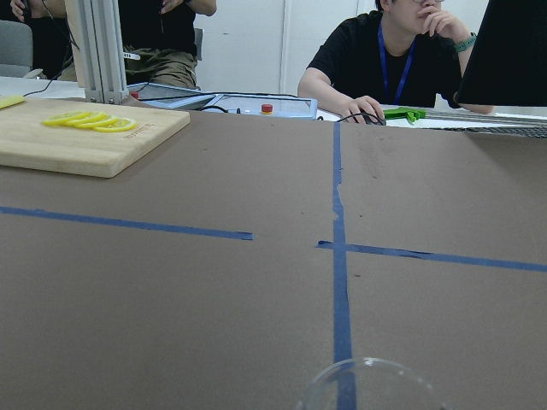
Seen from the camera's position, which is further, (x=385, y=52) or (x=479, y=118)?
(x=385, y=52)

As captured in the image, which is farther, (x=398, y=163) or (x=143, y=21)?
(x=143, y=21)

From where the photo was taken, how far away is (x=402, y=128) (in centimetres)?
66.0

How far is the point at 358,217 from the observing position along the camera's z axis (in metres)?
0.370

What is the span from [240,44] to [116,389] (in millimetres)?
2491

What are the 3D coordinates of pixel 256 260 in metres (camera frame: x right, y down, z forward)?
(-0.013, 0.043, 0.297)

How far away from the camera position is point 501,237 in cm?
34.8

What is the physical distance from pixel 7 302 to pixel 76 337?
0.197ft

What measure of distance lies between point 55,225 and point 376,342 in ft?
0.881

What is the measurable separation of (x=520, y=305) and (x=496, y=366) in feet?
0.224

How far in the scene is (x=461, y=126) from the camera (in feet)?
3.568

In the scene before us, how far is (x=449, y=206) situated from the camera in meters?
0.400

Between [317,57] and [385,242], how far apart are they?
3.757 feet

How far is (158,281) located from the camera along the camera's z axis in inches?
10.63

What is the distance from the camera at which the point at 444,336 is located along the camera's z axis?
23.6 centimetres

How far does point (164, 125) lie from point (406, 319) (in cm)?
42.1

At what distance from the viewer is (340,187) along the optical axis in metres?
0.429

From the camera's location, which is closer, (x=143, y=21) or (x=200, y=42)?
(x=143, y=21)

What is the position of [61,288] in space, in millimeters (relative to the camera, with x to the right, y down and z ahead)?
(-139, 55, 258)

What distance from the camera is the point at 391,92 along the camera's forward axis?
139.2 cm

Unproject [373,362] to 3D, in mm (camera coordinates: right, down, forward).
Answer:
(54, 87, 216)

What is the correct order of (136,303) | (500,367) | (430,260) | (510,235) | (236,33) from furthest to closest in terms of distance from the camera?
(236,33)
(510,235)
(430,260)
(136,303)
(500,367)

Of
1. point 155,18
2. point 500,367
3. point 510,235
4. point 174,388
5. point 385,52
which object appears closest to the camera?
point 174,388
